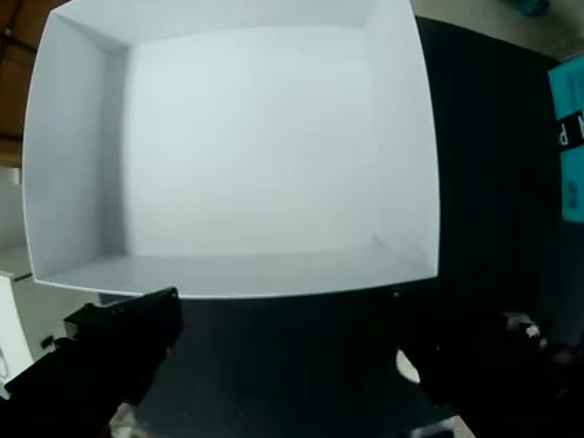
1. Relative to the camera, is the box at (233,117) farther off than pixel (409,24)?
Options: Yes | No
Yes
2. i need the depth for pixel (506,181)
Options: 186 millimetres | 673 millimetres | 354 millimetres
354 millimetres
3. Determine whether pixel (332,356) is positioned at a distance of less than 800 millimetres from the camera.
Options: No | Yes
Yes
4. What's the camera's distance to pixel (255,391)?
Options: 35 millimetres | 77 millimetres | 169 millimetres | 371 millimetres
371 millimetres
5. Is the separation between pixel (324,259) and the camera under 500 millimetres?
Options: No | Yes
Yes
